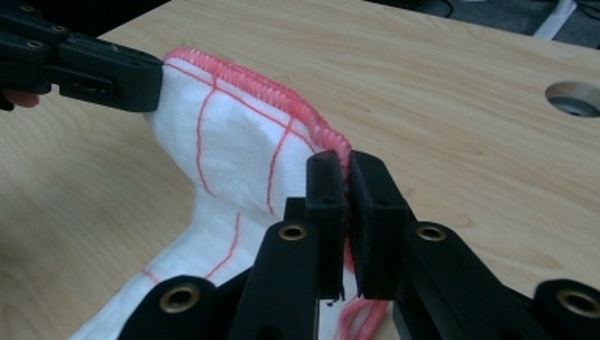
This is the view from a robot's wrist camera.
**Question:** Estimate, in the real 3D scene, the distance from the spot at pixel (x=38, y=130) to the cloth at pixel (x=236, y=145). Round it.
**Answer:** 32 cm

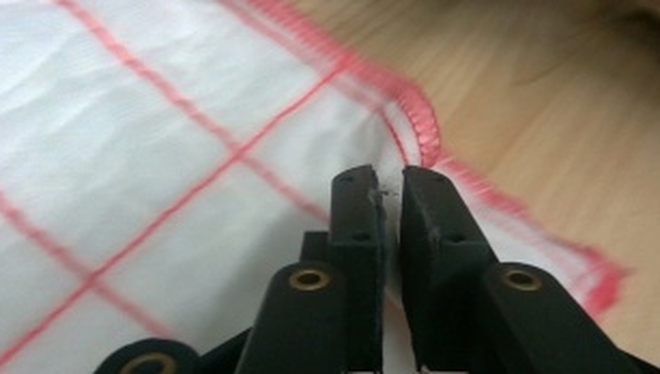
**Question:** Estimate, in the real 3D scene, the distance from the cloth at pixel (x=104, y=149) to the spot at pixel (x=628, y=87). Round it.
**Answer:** 18 cm

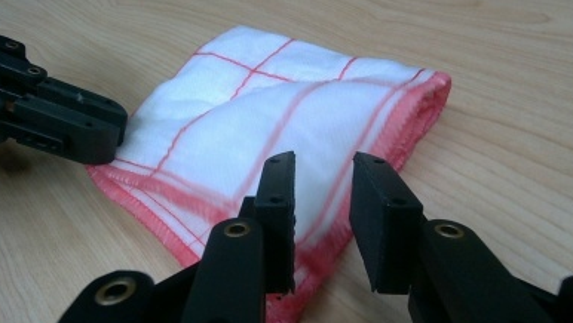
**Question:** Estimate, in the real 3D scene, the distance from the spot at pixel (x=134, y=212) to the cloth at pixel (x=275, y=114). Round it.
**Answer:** 8 cm

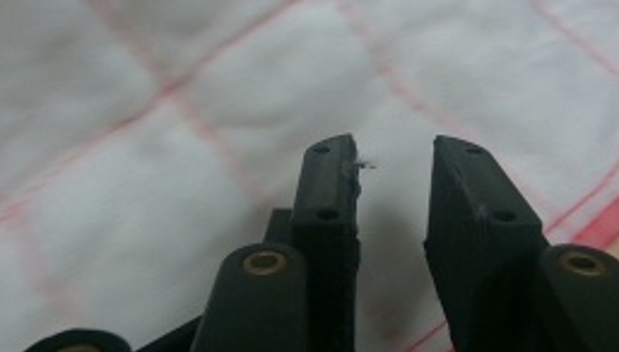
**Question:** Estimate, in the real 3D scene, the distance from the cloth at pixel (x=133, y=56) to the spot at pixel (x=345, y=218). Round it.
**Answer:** 9 cm

